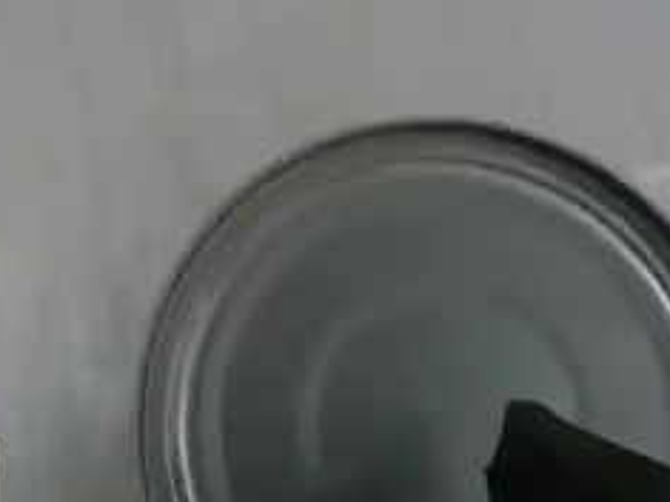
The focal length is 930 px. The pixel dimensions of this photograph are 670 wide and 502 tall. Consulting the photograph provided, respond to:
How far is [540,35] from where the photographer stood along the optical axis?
198 mm

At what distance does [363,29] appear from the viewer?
0.616 feet

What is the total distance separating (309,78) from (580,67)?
0.183ft

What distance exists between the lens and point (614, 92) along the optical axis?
7.87 inches

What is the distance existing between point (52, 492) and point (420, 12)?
0.383 feet

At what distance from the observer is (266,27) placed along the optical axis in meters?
0.18

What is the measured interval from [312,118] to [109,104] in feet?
0.13

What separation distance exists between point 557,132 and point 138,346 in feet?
0.30

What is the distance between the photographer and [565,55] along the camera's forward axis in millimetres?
199

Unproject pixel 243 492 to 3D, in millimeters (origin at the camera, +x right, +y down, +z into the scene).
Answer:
(-15, 38, 144)

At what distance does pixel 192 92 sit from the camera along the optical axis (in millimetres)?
175

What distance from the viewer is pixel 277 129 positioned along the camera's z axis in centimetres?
17.8

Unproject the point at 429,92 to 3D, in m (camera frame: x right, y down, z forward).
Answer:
(0.017, -0.031, 0.188)

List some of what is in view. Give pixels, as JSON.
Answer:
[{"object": "tin", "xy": [446, 429]}]

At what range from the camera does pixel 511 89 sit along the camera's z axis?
19.3 centimetres
